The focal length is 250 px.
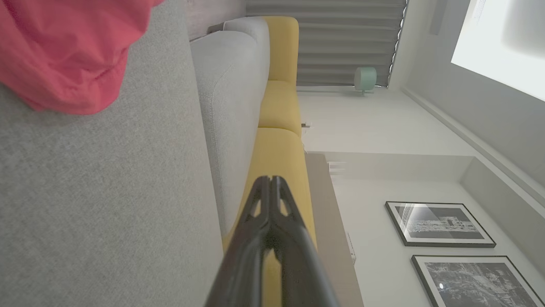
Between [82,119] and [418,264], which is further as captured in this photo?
[418,264]

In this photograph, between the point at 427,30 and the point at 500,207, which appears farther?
the point at 427,30

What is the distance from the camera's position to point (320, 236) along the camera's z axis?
1.358 meters

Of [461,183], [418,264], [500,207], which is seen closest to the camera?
[418,264]

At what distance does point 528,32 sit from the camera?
1968mm

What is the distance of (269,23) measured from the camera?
2679mm

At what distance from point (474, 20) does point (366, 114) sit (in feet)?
4.506

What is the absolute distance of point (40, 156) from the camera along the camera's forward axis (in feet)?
0.414

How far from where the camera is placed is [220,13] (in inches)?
78.76

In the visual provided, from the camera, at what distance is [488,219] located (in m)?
1.844

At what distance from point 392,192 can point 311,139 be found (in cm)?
83.5

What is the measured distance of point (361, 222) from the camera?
182.6cm

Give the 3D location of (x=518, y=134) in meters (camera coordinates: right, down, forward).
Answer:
(2.009, -0.153, 2.010)

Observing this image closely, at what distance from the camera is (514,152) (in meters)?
2.028

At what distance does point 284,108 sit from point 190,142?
179.7 centimetres

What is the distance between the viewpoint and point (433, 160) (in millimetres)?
2179

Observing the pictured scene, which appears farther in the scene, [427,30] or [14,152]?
[427,30]

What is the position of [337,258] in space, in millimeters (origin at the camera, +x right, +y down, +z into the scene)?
(326, 526, 1254)

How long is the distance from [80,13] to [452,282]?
187.8 cm

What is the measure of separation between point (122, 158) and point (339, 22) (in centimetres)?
384.0

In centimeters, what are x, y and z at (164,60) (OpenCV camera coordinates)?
(-11.3, -9.8, 26.5)

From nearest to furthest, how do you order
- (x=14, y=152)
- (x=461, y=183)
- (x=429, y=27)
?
(x=14, y=152) → (x=461, y=183) → (x=429, y=27)
